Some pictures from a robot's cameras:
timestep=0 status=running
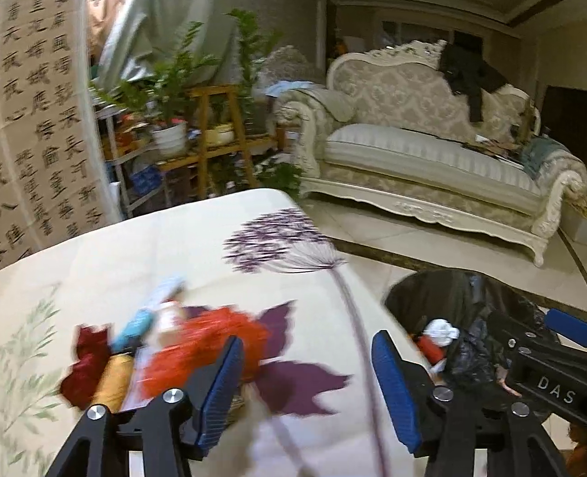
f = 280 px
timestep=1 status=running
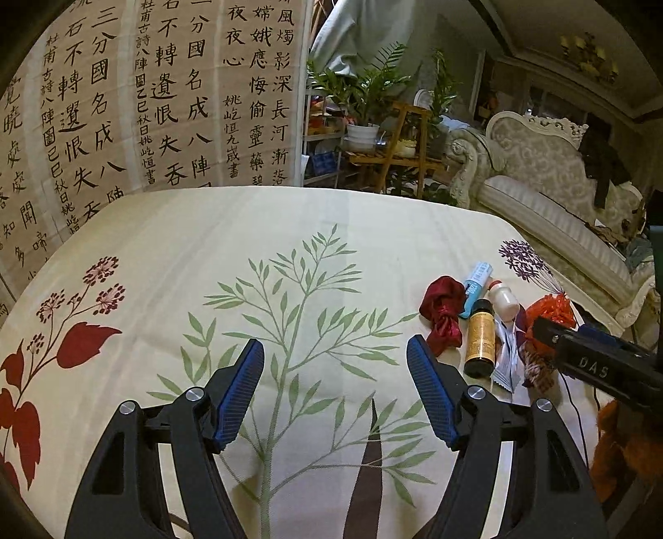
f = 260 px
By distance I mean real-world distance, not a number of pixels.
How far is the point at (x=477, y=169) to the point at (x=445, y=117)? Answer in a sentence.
From the point at (x=477, y=169) to the point at (x=445, y=117) it is 151.7 cm.
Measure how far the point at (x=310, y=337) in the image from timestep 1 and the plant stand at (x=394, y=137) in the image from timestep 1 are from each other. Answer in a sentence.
From the point at (x=310, y=337) in the image from timestep 1 to the plant stand at (x=394, y=137) in the image from timestep 1 it is 110.9 cm.
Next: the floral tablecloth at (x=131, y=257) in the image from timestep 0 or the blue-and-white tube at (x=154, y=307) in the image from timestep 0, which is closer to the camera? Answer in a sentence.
Of the blue-and-white tube at (x=154, y=307) in the image from timestep 0 and the floral tablecloth at (x=131, y=257) in the image from timestep 0, the one nearer the lens is the blue-and-white tube.
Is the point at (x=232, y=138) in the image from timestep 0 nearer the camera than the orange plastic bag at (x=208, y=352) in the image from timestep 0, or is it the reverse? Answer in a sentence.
Between the point at (x=232, y=138) in the image from timestep 0 and the orange plastic bag at (x=208, y=352) in the image from timestep 0, the one closer to the camera is the orange plastic bag at (x=208, y=352) in the image from timestep 0.
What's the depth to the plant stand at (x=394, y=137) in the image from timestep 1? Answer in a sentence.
The depth of the plant stand at (x=394, y=137) in the image from timestep 1 is 100.4 cm.
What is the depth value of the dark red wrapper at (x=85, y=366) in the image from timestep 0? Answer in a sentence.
Judging by eye, the dark red wrapper at (x=85, y=366) in the image from timestep 0 is 14.3 cm from the camera.
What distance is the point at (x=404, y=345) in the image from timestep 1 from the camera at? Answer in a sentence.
Along the camera's viewing axis, the point at (x=404, y=345) in the image from timestep 1 is 18.1 cm out.
